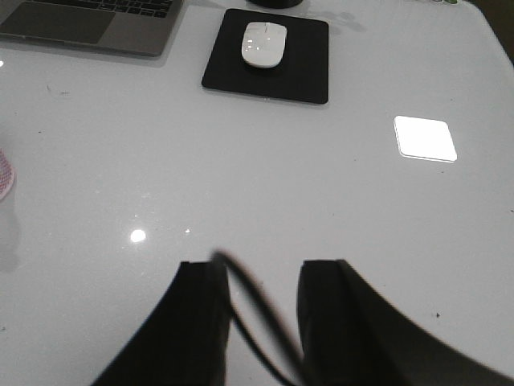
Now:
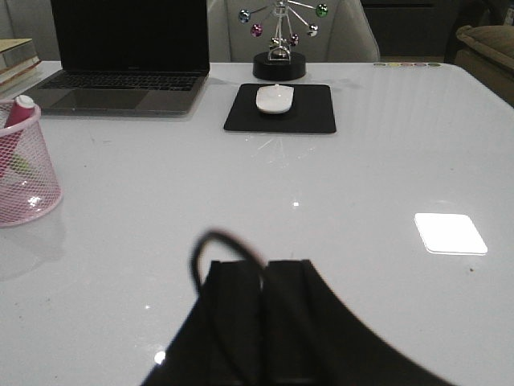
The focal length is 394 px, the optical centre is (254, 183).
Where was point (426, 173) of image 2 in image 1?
[415, 172]
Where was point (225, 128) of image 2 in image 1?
[203, 83]
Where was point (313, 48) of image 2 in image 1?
out of view
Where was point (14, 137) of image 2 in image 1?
out of view
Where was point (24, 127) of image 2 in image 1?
out of view
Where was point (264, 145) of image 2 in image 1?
[246, 116]
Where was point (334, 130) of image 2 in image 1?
[326, 100]
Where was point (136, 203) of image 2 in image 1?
[99, 194]
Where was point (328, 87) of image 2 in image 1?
[326, 25]
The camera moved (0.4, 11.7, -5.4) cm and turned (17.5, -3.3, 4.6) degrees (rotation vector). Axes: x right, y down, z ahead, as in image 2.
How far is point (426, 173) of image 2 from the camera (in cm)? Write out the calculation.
In image 1: (415, 172)
Lens distortion: small
Without the rotation = (415, 172) rotated by (-17.5, 3.3, -4.6) degrees = (452, 281)
Parallax in y = 281 - 173 = 108 px
Pixels from centre = 281 - 183 = 98 px
Depth = (focal length * move down - pixels from centre * move ahead) / parallax = (394 * 11.7 - 98 * (-5.4)) / 108 = (4609.8 - (-529.2)) / 108 = 5139 / 108 = 47.6 cm
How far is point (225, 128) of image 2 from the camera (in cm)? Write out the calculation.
In image 1: (203, 83)
Lens distortion: small
Without the rotation = (203, 83) rotated by (-17.5, 3.3, -4.6) degrees = (224, 209)
Parallax in y = 209 - 128 = 81 px
Pixels from centre = 209 - 183 = 26 px
Depth = (focal length * move down - pixels from centre * move ahead) / parallax = (394 * 11.7 - 26 * (-5.4)) / 81 = (4609.8 - (-140.4)) / 81 = 4750.2 / 81 = 58.6 cm
